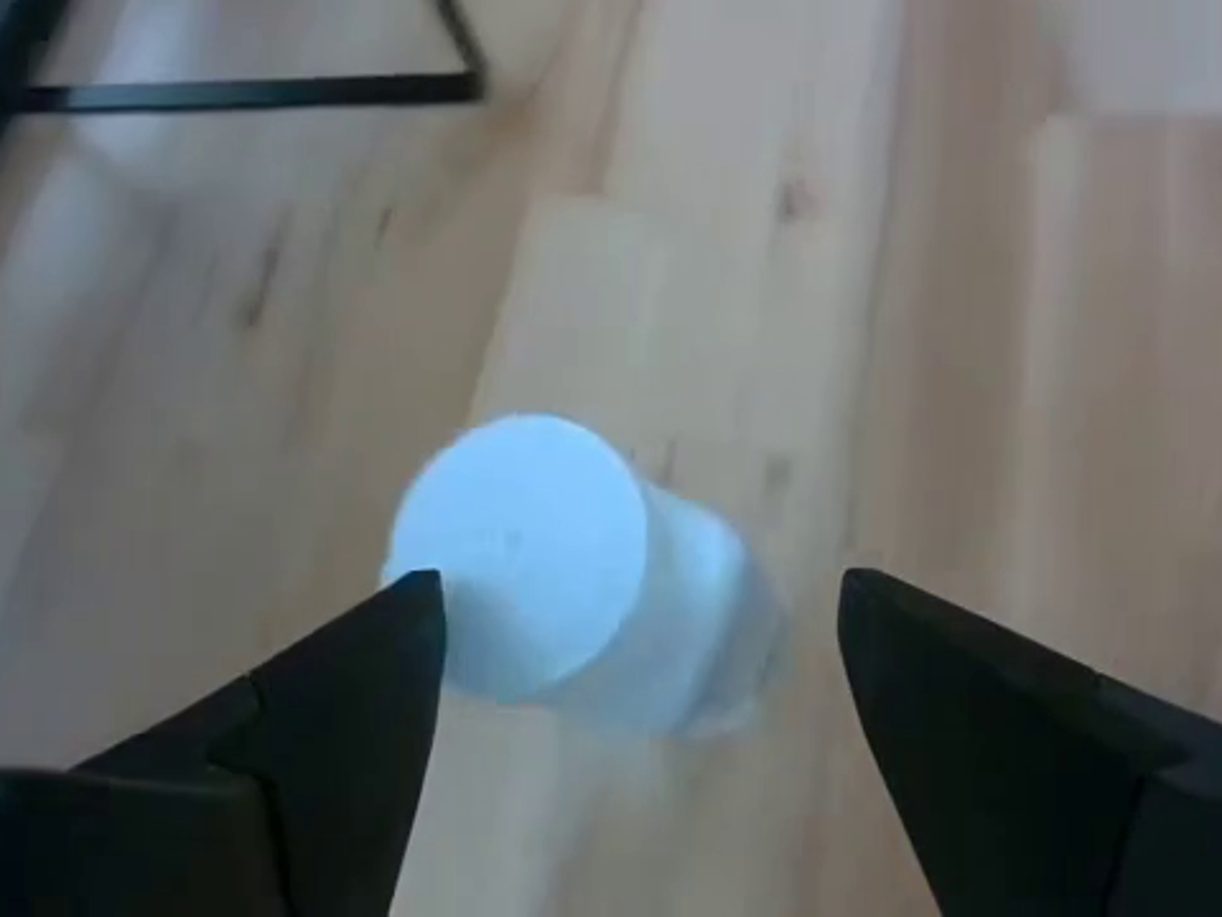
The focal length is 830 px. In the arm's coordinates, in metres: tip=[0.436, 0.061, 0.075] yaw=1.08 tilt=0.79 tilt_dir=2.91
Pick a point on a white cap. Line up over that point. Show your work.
White cap: at (553, 574)
Going straight down, the gripper lands at: (641, 611)
Gap right in the picture ≈ -0.010 m
Gap up in the picture ≈ 0.004 m
Picture right, in the arm's axes = (cos(yaw), sin(yaw)) = (cos(1.08), sin(1.08)) = (0.471, 0.882)
Picture up, in the arm's axes = (-sin(yaw), cos(yaw)) = (-0.882, 0.471)
Move = gap right × picture right + gap up × picture up = -0.010 × (0.471, 0.882) + 0.004 × (-0.882, 0.471) = (-0.008, -0.007) m
Goal = tip + move = (0.436, 0.061) + (-0.008, -0.007) = (0.428, 0.054) m
Length of the move = √((-0.008)² + (-0.007)²) = 0.011 m
Lined up before the move (within 0.02 m)? 0.011 < 0.02, so yes
